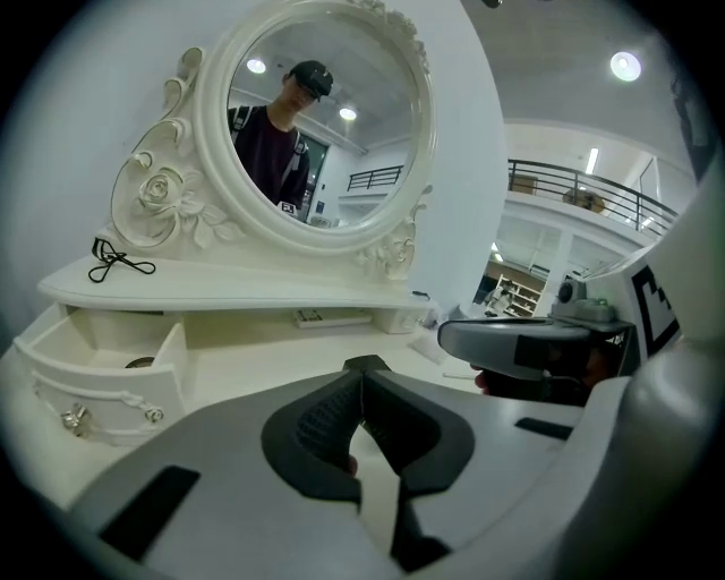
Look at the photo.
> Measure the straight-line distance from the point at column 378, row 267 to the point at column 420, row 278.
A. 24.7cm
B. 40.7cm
A
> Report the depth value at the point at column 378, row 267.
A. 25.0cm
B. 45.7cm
B
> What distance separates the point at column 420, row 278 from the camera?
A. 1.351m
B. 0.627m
B
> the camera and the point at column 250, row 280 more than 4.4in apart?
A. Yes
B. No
A
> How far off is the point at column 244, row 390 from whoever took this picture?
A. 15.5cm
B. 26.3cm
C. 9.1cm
A
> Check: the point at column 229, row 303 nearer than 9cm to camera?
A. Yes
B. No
B
